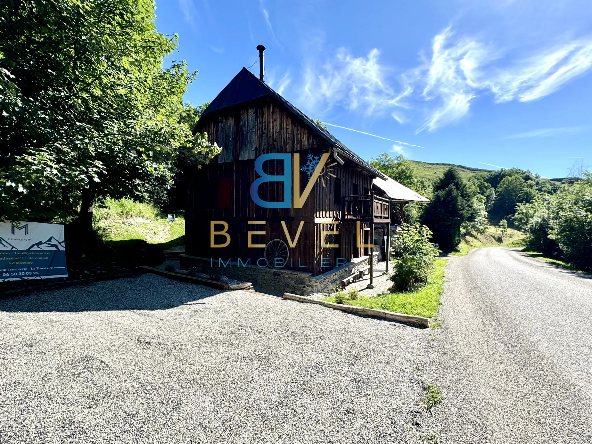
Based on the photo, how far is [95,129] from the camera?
8182 millimetres

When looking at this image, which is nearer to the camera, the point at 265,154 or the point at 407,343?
the point at 407,343

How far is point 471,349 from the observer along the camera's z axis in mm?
4609

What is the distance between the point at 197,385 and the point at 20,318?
16.0 feet

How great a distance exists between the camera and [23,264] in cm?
698

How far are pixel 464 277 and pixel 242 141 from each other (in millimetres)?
12974

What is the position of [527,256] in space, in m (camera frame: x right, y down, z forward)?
(24.55, 3.71, 25.97)

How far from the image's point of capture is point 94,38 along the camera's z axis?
754cm

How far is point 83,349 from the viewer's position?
4.00 meters

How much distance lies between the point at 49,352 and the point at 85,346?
449 millimetres

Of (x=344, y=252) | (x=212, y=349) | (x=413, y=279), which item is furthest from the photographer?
(x=344, y=252)

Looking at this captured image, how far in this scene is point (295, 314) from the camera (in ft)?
20.5

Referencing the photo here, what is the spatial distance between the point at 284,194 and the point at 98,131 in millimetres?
6857

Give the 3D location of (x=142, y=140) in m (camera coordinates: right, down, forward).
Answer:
(-5.21, -2.76, 8.21)

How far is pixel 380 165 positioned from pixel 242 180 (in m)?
40.4

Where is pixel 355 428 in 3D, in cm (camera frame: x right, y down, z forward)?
(68, 237, 270)

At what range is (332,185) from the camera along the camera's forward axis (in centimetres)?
1141

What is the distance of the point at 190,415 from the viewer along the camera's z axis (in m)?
2.76

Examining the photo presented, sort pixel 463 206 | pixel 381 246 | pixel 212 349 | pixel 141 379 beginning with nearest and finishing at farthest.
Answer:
1. pixel 141 379
2. pixel 212 349
3. pixel 381 246
4. pixel 463 206

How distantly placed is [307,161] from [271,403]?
8.69m

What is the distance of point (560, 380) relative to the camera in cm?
374

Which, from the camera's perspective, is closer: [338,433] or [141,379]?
[338,433]

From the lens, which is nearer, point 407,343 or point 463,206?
point 407,343
